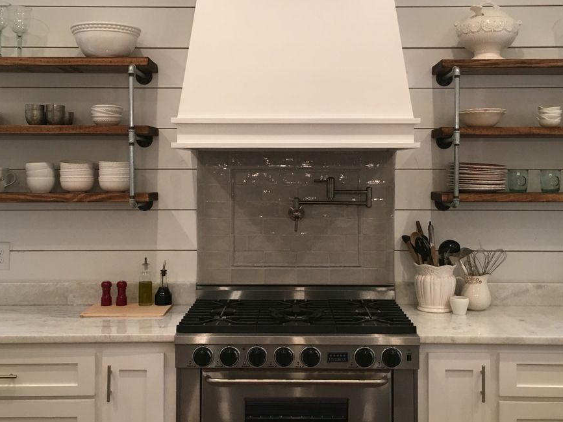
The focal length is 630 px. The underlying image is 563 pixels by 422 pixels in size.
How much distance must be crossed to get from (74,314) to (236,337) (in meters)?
0.83

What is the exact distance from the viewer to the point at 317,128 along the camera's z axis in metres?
2.39

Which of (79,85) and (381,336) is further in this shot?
(79,85)

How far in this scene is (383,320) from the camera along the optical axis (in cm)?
249

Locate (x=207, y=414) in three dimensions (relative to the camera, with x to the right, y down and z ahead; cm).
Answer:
(-27, 74, 236)

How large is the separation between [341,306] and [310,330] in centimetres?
45

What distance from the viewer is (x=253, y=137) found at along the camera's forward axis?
7.83 feet

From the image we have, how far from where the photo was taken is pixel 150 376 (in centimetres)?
239

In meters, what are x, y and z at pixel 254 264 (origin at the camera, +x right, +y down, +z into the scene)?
(-0.12, 0.24, 2.92)

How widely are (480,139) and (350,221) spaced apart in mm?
706

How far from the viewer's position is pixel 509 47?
2891 mm

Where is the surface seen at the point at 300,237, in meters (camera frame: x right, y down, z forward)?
(0.09, 0.12, 2.91)

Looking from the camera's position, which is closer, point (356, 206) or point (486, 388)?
point (486, 388)

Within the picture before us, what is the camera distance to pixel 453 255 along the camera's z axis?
113 inches

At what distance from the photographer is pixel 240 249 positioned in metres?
2.92

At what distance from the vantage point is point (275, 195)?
2901 mm

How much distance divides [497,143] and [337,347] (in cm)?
126

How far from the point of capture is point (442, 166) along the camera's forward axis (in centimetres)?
292

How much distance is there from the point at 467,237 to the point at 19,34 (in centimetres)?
223

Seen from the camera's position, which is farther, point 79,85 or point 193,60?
point 79,85

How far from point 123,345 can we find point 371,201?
125 centimetres
